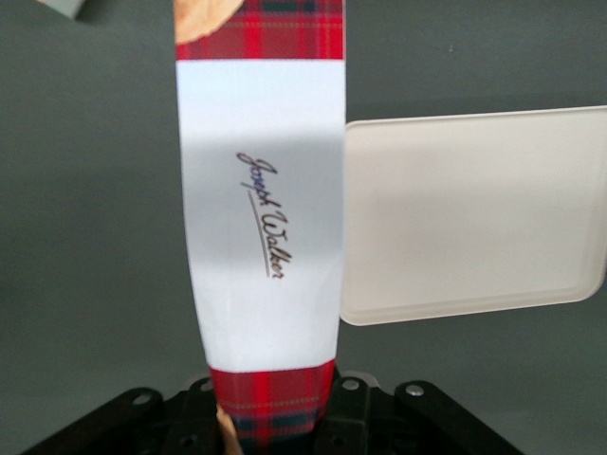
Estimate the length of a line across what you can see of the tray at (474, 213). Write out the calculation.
Real size: about 26.7 cm
Edge pixels: (467, 114), (480, 312)
Size in pixels = sqrt((480 - 467)^2 + (312 - 114)^2) = 198 px
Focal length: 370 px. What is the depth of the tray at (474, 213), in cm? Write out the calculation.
Distance from the camera = focal length * real size / size in pixels = 370 * 26.7 / 198 = 49.9 cm
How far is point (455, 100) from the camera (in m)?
0.426
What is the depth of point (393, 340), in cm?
51.5
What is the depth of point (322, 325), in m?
0.102
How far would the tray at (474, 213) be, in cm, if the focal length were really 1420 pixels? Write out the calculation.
Distance from the camera = focal length * real size / size in pixels = 1420 * 26.7 / 198 = 191.5 cm
